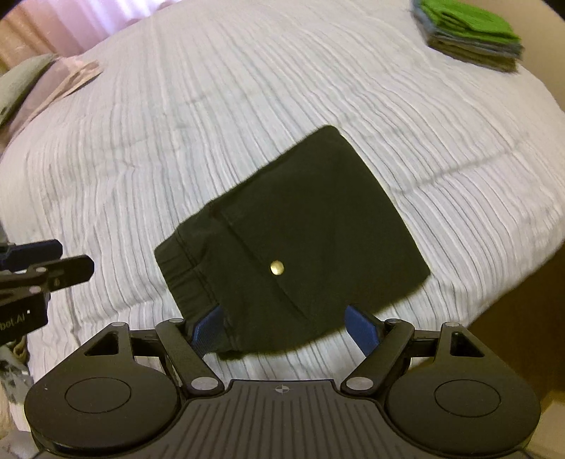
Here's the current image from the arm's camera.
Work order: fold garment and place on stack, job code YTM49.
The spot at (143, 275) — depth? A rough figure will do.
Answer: 37 centimeters
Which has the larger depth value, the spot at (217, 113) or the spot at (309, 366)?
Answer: the spot at (217, 113)
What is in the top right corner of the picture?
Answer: It is a stack of folded cloth items with a bright green one on top.
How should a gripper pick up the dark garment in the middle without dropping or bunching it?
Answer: Grip opposite edges and lift gently.
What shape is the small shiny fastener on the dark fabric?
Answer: Round, like a small disc.
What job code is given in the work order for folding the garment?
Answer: The job code is YTM49.
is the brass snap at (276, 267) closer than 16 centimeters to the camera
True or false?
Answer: false
